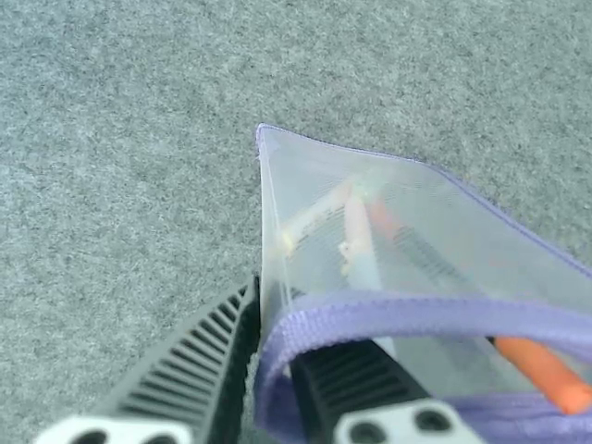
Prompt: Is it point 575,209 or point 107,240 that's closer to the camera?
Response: point 107,240

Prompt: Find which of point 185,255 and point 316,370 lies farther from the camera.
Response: point 185,255

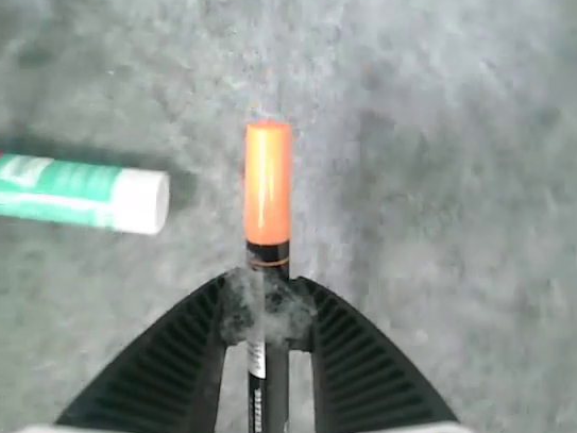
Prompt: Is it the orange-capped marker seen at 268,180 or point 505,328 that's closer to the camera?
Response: orange-capped marker seen at 268,180

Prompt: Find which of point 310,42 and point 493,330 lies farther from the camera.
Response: point 493,330

